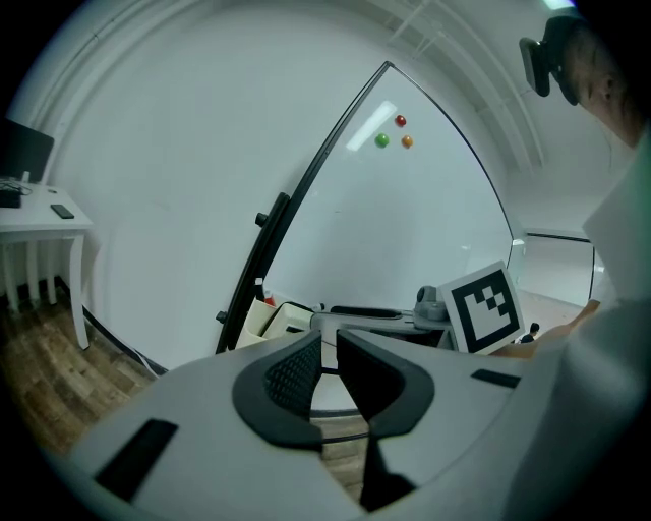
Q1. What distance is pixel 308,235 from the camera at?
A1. 10.9 inches

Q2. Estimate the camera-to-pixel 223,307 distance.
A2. 9.9 inches

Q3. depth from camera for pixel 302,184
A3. 10.2 inches

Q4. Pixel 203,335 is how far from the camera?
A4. 9.7 inches

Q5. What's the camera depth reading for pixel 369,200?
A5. 11.8 inches

